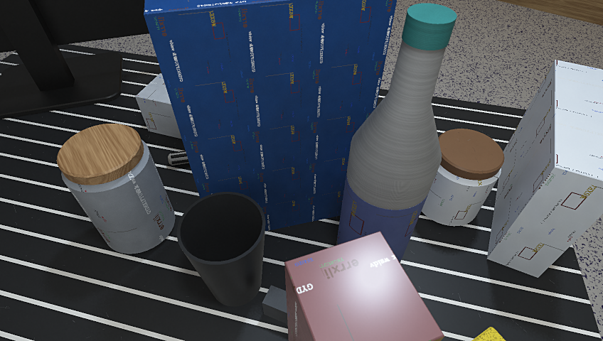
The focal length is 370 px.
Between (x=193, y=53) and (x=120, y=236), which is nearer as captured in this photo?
(x=193, y=53)

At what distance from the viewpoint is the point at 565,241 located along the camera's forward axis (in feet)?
1.243

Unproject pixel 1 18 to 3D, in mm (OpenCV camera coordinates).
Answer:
(-466, -236, 569)

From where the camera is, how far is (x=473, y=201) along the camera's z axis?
437 mm

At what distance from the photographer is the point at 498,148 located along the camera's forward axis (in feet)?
1.414

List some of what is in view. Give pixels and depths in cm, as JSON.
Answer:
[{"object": "jar", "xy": [463, 176], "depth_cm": 41.4}, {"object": "bottle", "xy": [399, 138], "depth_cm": 27.2}, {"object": "cup", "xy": [225, 239], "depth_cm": 41.0}, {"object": "box", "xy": [551, 172], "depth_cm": 33.4}]

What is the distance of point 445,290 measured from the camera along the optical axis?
0.420 metres

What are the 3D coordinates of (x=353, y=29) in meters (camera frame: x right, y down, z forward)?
(0.042, -0.115, 0.300)

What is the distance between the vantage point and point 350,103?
13.98 inches

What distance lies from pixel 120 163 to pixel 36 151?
0.319m

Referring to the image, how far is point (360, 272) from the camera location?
8.87 inches

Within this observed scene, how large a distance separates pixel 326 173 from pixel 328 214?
0.083 m

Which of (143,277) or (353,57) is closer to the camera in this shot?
(353,57)

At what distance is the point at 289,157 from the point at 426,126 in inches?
6.20

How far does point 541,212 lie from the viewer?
36.8cm

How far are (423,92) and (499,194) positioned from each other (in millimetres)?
321

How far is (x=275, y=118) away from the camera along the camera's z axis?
0.345 metres

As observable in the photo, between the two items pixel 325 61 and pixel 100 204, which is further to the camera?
pixel 100 204
